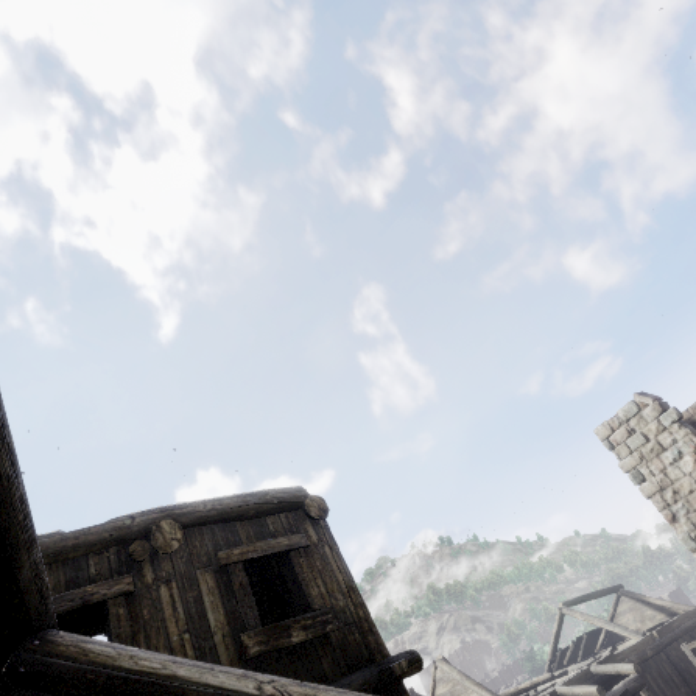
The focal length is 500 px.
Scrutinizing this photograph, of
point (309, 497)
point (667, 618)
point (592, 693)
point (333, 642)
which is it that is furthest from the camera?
point (667, 618)

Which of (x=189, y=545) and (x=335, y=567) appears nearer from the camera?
(x=189, y=545)

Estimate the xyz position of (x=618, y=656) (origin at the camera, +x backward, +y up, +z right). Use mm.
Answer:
(-21746, -14679, 12898)

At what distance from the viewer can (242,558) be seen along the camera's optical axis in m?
6.67

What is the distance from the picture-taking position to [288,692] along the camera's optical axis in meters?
3.28

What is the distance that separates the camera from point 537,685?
26170 millimetres

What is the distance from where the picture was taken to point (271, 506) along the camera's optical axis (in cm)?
752

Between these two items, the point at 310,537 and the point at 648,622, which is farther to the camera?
the point at 648,622

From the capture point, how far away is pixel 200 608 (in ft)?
20.0

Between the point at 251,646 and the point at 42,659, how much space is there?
337 cm

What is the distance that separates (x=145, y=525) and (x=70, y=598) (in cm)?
117

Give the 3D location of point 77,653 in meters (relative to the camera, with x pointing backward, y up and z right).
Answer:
(-3.16, -1.98, -1.74)

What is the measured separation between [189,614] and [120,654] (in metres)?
3.08

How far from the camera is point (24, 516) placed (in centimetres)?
267

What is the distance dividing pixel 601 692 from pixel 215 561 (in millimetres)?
19701

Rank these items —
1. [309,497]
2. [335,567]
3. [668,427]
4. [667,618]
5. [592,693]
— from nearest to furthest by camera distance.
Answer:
[335,567], [309,497], [668,427], [592,693], [667,618]

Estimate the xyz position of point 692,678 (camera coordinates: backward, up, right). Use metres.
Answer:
(-21.80, -15.96, 16.64)

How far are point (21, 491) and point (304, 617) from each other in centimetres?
489

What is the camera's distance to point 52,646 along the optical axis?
3.16 metres

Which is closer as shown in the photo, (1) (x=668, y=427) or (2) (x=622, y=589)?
(1) (x=668, y=427)

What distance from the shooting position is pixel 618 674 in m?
19.7

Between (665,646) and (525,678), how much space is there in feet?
189

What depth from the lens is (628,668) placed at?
1921 cm
